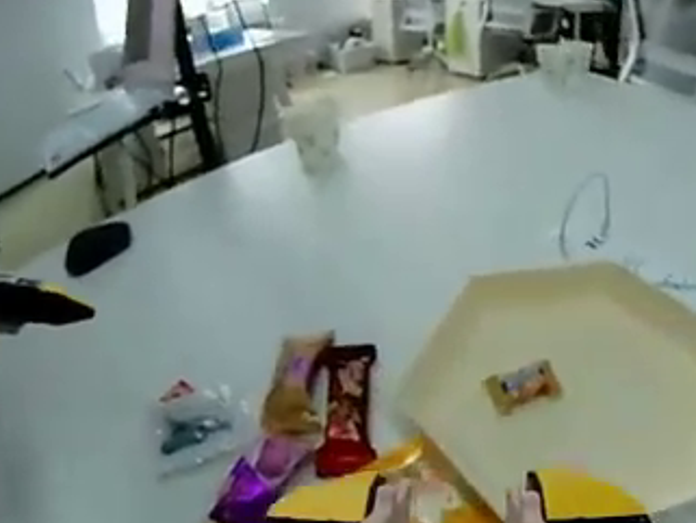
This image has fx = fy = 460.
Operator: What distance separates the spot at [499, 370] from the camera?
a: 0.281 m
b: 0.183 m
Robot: a
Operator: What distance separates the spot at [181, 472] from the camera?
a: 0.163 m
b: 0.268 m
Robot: b
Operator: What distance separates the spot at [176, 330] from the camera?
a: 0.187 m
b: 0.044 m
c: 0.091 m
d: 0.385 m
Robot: d
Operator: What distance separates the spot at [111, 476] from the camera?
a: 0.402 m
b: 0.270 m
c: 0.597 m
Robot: b
